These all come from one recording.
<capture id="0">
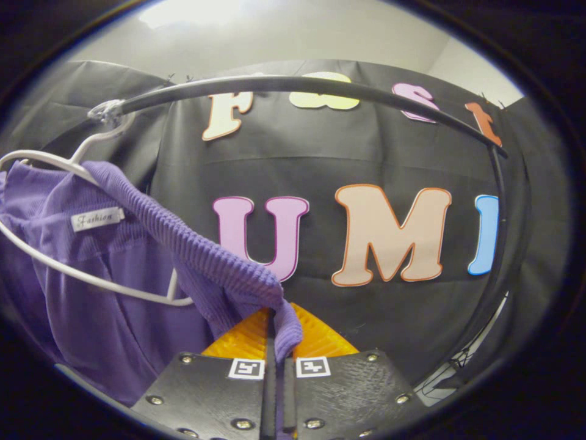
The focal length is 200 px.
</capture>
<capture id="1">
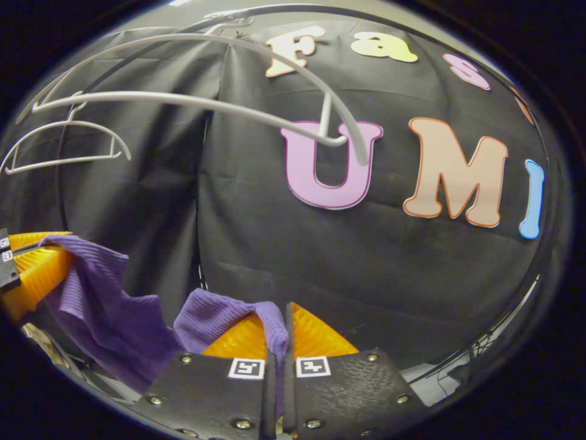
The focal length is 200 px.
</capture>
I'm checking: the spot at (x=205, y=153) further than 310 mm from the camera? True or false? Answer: True
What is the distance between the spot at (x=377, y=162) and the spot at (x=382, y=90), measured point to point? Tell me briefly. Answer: About 259 mm, straight-line.
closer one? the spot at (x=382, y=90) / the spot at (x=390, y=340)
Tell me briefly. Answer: The spot at (x=382, y=90) is in front.
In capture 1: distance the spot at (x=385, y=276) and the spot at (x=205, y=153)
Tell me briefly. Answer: Close to 768 mm.
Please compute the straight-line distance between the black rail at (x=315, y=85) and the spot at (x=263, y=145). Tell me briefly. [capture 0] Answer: Best guess: 477 mm.
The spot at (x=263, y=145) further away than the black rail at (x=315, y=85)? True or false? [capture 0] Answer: True
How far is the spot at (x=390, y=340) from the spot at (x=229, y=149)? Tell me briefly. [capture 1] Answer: Roughly 940 mm.
